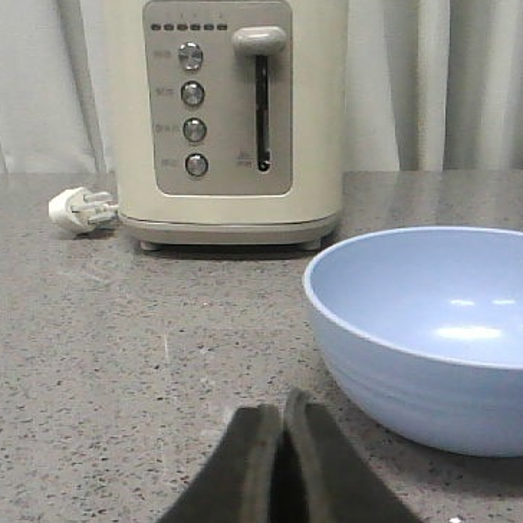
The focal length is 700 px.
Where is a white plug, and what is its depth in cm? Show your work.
Position in the image: (81, 207)
Edge pixels: (83, 187), (83, 234)
Apparent size = 234 - 187 = 47 px
Physical size: about 3.4 cm
Distance from the camera = focal length * physical size / apparent size = 700 * 3.4 / 47 = 50.6 cm
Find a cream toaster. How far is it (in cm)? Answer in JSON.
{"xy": [224, 105], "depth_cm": 40.8}
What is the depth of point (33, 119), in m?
0.669
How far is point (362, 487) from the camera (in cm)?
8.9
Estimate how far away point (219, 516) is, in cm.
8.2
